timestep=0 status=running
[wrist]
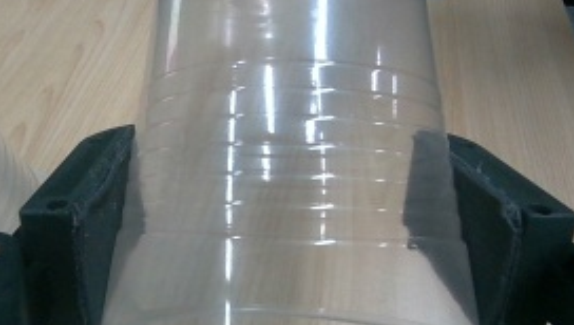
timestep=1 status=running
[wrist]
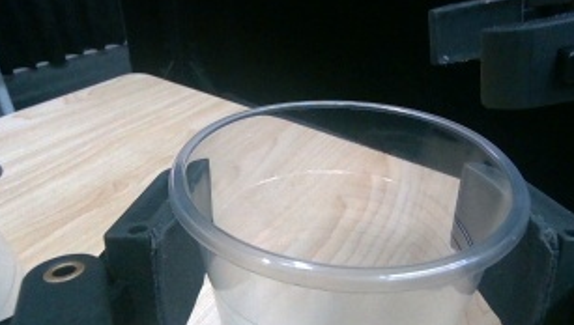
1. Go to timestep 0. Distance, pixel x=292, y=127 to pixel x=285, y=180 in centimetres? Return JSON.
{"estimate_cm": 0.8}
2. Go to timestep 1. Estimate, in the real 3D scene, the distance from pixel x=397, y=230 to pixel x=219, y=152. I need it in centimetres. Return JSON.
{"estimate_cm": 5.5}
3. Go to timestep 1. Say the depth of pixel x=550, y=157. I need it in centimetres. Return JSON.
{"estimate_cm": 73.1}
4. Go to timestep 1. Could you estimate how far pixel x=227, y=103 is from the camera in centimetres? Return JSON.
{"estimate_cm": 48.0}
